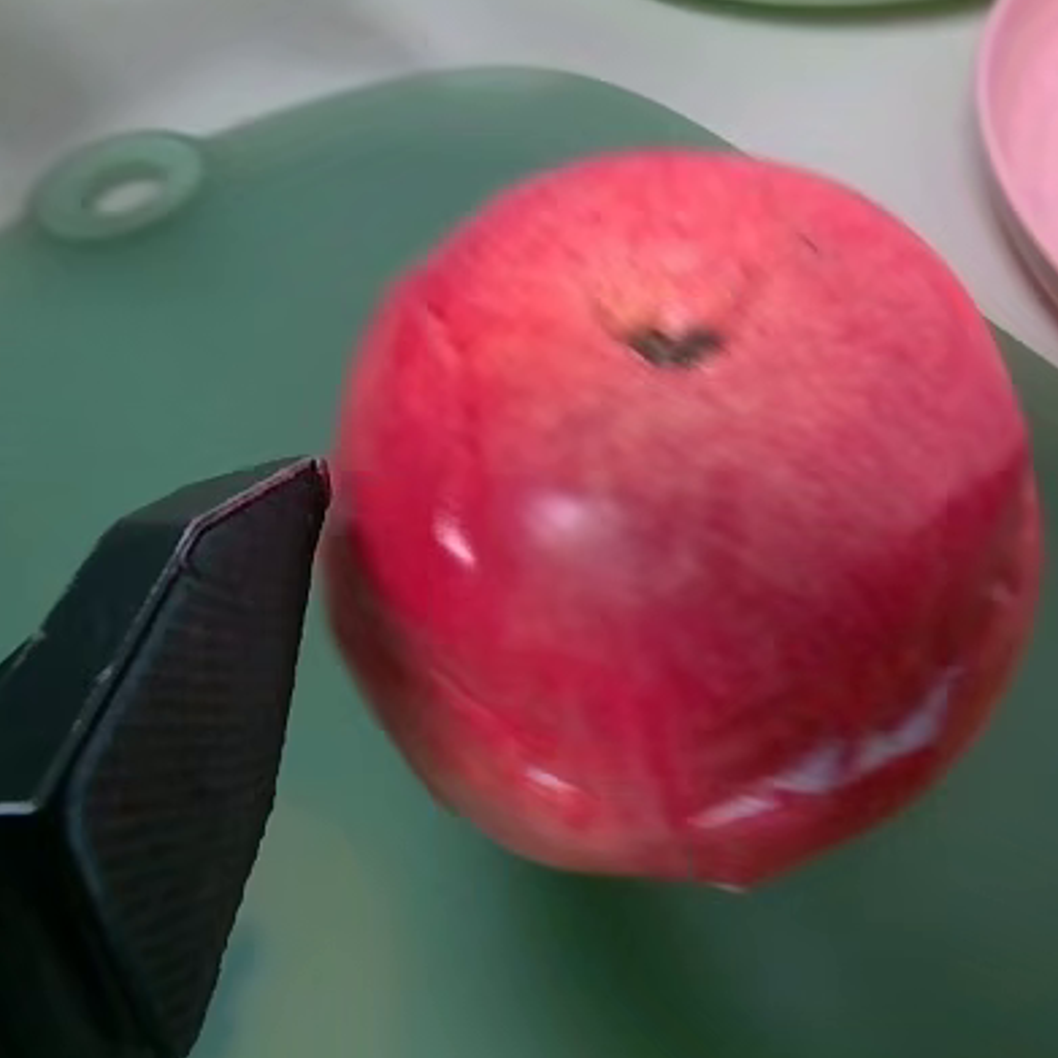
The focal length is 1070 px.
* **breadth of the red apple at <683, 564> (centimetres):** 6.3
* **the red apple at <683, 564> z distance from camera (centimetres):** 7.7
